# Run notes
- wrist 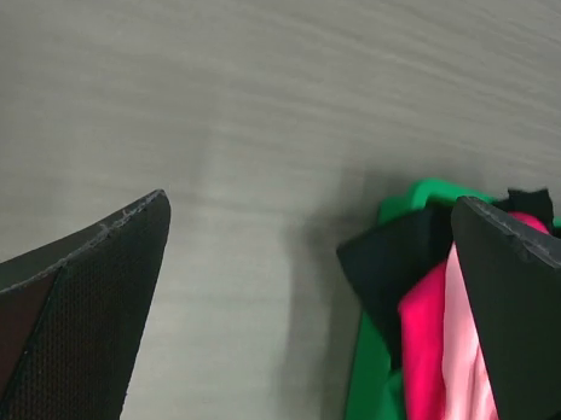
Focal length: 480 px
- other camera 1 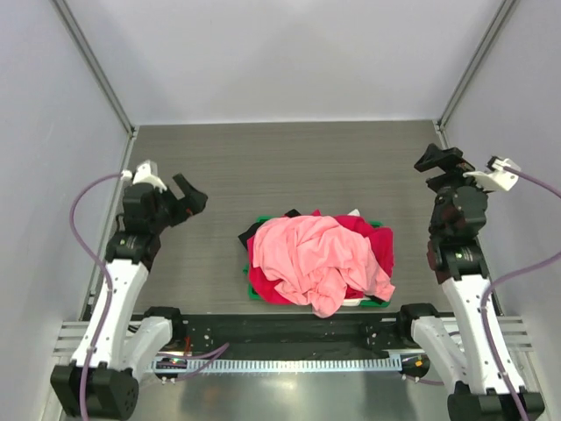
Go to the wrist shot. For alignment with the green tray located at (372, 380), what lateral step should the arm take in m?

0.038 to the right

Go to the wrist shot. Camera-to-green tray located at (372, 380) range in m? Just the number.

0.339

